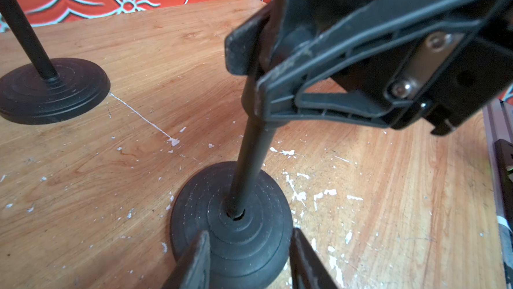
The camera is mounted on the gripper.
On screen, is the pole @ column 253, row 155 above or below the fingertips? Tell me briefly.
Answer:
In the image, the pole @ column 253, row 155 is above the fingertips.
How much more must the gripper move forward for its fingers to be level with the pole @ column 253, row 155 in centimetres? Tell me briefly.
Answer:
It's 2.6 centimetres.
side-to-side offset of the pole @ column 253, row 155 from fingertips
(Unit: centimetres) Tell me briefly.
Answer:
I'd say 0.3 centimetres to the right.
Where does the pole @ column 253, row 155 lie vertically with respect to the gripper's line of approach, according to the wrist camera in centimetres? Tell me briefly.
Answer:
Estimate: 2.7 centimetres up.
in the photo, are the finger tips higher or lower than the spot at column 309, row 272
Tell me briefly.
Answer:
In the photo, the finger tips appear higher than the spot at column 309, row 272.
